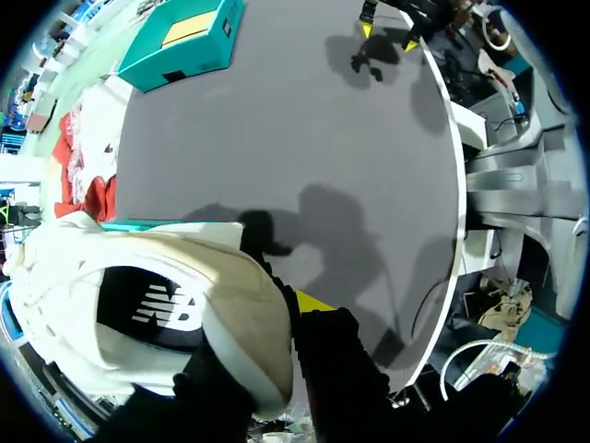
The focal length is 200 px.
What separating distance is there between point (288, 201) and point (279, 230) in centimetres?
6.1

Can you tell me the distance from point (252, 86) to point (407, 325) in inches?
28.94

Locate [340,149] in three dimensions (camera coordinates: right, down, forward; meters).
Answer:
(0.113, -0.148, 0.381)

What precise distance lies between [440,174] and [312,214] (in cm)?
35.3

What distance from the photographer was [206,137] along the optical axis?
0.390 metres

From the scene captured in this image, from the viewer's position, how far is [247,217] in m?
0.401

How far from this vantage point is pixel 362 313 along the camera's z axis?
406mm

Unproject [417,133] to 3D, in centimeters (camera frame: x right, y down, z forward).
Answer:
(32.1, -21.2, 36.8)

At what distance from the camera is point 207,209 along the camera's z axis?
1.324 ft

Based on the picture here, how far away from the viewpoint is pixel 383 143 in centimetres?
37.5

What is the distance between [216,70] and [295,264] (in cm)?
52.3

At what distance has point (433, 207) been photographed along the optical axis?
1.244 feet

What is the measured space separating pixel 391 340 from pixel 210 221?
22.27 inches

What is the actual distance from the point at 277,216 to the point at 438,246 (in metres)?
0.415

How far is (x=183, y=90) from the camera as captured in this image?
38.2cm

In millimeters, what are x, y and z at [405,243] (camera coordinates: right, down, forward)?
(273, 54, 389)

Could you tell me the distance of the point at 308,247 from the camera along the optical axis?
40.0 cm

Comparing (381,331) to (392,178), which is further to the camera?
(381,331)

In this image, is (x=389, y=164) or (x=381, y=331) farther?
(x=381, y=331)

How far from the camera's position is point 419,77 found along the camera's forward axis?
35.1 centimetres
